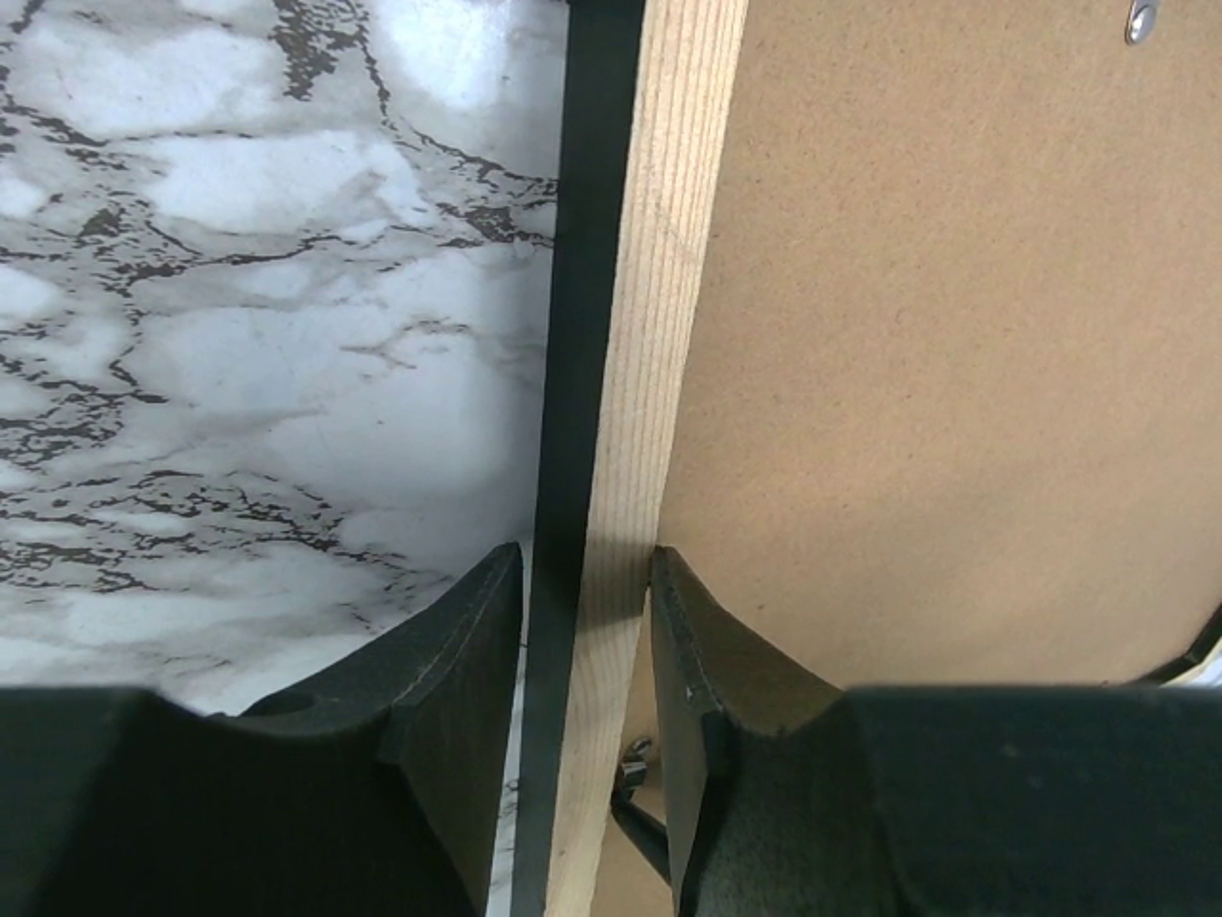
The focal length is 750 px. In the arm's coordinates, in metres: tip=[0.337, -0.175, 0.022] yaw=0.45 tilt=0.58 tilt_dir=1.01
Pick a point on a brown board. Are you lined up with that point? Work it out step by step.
Brown board: pixel (948, 457)
Where the gripper would land: (583, 562)
Gap right in the picture ~ 0.107 m
Gap up in the picture ~ -0.008 m (as if seen from straight overhead; perspective puts the point's pixel above the landing spot)
Picture right, in the arm's axes = (cos(yaw), sin(yaw)) = (cos(0.45), sin(0.45)) = (0.900, 0.435)
Picture up, in the arm's axes = (-sin(yaw), cos(yaw)) = (-0.435, 0.900)
Move = gap right * picture right + gap up * picture up = 0.107 * (0.900, 0.435) + (-0.008) * (-0.435, 0.900) = (0.100, 0.039) m
Goal = tip + move = (0.337, -0.175) + (0.100, 0.039) = (0.437, -0.136) m
Length of the move = sqrt(0.100**2 + 0.039**2) = 0.107 m
Lined up (within 0.02 m)? 0.107 >= 0.02, so no
